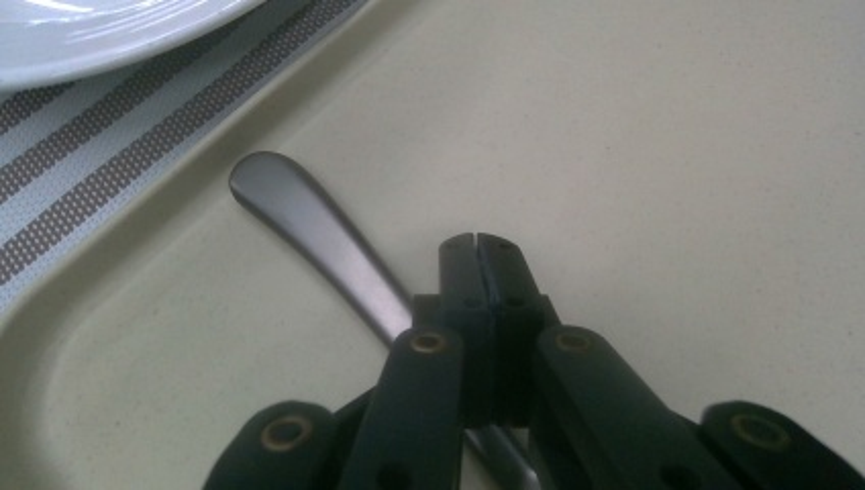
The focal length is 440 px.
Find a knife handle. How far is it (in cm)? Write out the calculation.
Position in the image: (309, 227)
Endpoints: (308, 261), (348, 219)
Apparent span = sqrt((348 - 308)^2 + (261 - 219)^2) = 58 px
Real span ≈ 1.5 cm
Distance = focal length * real span / apparent span = 440 * 1.5 / 58 = 11.4 cm
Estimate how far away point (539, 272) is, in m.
0.115
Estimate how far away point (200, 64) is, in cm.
14.2
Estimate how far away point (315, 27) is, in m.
0.145
